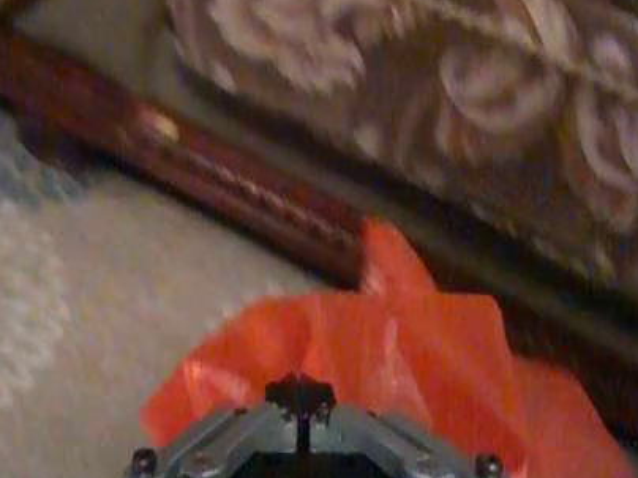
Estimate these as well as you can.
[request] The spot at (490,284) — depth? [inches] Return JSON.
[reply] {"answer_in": 31.9}
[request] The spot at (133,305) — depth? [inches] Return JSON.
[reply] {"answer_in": 28.0}
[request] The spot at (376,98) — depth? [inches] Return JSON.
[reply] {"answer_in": 24.5}
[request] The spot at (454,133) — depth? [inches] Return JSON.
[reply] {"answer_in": 24.9}
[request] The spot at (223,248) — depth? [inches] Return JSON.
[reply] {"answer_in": 33.7}
